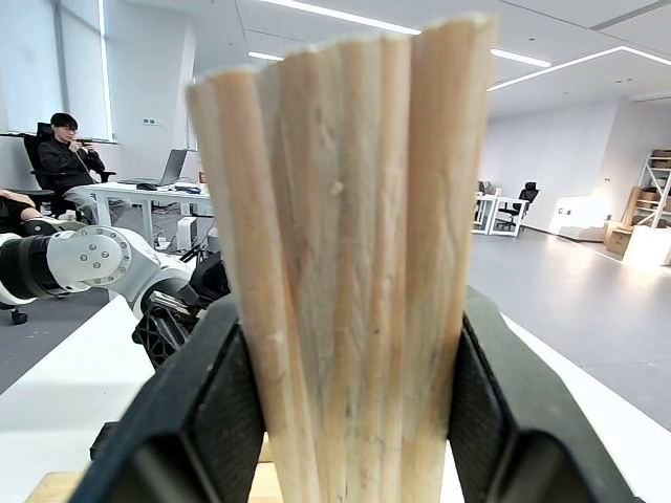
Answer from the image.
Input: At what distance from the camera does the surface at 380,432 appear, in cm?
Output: 7.4 cm.
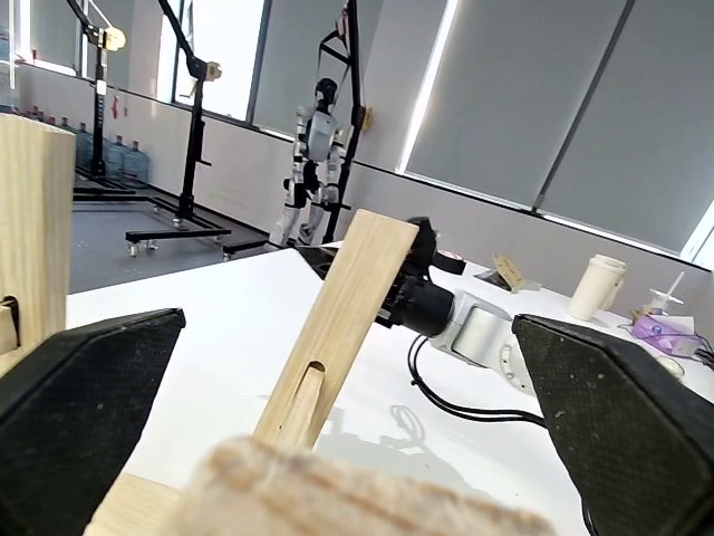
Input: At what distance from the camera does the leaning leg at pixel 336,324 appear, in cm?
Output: 18.8 cm.
